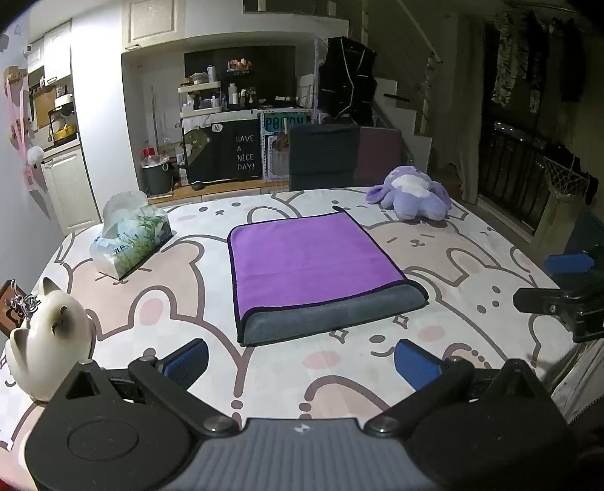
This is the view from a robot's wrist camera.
Figure out whether the purple plush at x=411, y=196 or the tissue pack at x=128, y=238 is nearer the camera.
tissue pack
camera to the spot at pixel x=320, y=237 distance pls
I need it in inches.
23.0
Say the depth of the spot at pixel x=414, y=107. I need it in inches.
80.6
Checking: how far is the purple towel at x=313, y=261 from my camera right now in inches?
20.4
the depth at the dark chair at x=324, y=155 in inches?
52.3
Guess how far the table at x=472, y=264 is from the lens. I need it in inches.
20.8
